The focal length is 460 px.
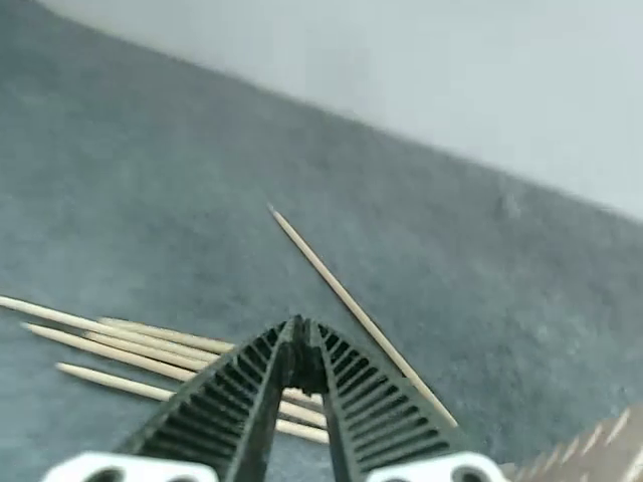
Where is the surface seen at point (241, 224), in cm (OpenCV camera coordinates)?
(-6.1, -1.0, 36.8)

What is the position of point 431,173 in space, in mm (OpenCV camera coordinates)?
(105, -58, 421)

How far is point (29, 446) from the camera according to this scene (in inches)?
10.11

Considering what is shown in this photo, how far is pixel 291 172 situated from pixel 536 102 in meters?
0.209

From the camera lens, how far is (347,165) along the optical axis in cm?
42.1

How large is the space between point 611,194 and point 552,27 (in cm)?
16.0

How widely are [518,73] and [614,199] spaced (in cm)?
14.5

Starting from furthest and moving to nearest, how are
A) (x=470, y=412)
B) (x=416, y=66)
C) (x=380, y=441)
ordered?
1. (x=416, y=66)
2. (x=470, y=412)
3. (x=380, y=441)

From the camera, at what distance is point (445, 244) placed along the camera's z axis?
367 mm

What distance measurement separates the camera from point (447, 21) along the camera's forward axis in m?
0.360

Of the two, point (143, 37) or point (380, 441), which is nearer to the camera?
point (380, 441)

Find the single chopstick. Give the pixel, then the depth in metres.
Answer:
(352,306), 0.324 metres

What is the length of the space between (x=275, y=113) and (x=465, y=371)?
300mm

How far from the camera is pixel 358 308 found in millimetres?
323

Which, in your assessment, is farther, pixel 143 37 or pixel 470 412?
pixel 143 37

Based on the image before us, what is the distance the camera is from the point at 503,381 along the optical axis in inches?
11.73

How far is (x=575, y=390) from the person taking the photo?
11.78 inches

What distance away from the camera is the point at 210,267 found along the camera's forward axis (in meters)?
0.340
